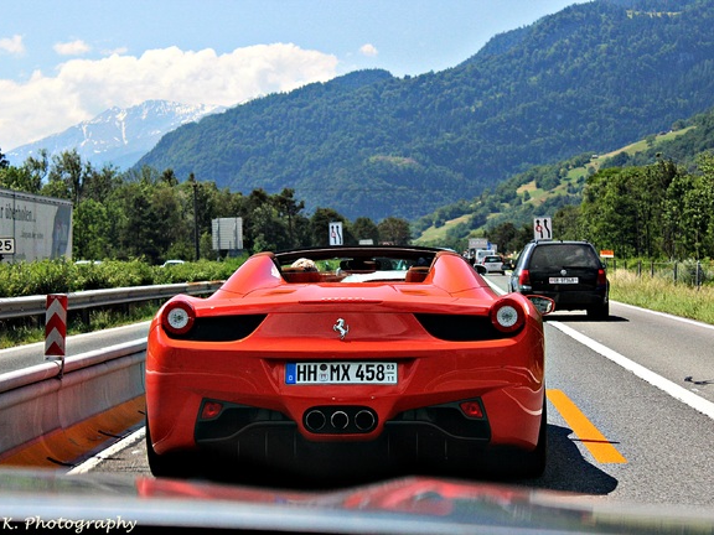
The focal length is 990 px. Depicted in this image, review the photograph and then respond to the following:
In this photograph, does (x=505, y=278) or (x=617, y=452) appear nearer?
(x=617, y=452)

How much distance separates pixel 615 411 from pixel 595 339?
7744mm

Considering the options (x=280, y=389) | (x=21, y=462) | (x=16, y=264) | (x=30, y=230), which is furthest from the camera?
(x=30, y=230)

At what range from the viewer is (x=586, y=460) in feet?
20.7

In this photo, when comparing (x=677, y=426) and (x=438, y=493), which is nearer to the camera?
(x=438, y=493)

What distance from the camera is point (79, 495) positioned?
2.34 meters

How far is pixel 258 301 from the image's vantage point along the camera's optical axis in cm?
504

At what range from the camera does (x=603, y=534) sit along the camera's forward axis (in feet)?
7.04

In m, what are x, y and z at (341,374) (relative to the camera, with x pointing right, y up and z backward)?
(-0.07, -0.51, -4.71)

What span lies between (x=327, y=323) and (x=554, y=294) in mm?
16398

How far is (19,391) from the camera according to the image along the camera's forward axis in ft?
19.2

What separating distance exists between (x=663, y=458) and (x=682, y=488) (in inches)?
37.0

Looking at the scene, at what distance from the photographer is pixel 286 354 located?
473 centimetres

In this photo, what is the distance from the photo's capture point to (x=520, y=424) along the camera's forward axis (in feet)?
16.2

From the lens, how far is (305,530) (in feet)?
7.01

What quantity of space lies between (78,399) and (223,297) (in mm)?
2238

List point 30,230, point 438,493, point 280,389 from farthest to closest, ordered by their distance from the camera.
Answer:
point 30,230 > point 280,389 > point 438,493

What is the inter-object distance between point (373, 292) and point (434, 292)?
340mm

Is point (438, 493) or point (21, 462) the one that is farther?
point (21, 462)

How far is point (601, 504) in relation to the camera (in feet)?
8.54

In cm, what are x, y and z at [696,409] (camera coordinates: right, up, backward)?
(290, -121, -846)

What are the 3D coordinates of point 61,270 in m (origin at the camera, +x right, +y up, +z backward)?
(-7.00, -0.07, -23.43)

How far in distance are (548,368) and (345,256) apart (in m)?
5.30
